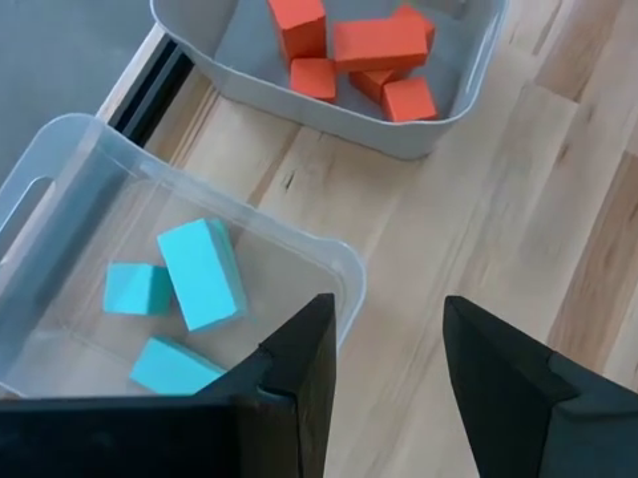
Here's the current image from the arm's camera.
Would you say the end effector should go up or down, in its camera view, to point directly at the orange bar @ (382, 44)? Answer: up
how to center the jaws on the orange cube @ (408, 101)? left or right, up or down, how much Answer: right 19 millimetres; up 46 millimetres
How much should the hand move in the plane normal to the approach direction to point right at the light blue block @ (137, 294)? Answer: left 147 millimetres; down 62 millimetres
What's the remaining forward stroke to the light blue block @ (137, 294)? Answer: 136 millimetres
